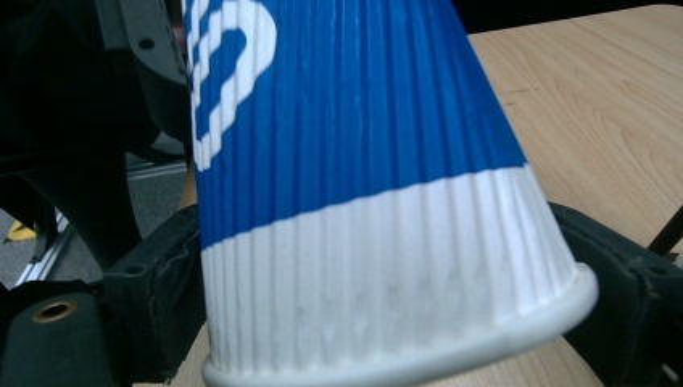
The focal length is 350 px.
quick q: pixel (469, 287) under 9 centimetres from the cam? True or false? True
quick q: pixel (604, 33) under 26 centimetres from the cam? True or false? False
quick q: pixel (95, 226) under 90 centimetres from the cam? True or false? True
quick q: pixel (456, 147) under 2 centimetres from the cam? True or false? False
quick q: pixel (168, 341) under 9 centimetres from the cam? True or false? True
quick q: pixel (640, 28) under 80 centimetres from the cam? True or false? True
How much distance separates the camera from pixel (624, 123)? 28.8 centimetres, roughly.
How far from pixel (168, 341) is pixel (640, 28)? They're about 56.9 centimetres apart.
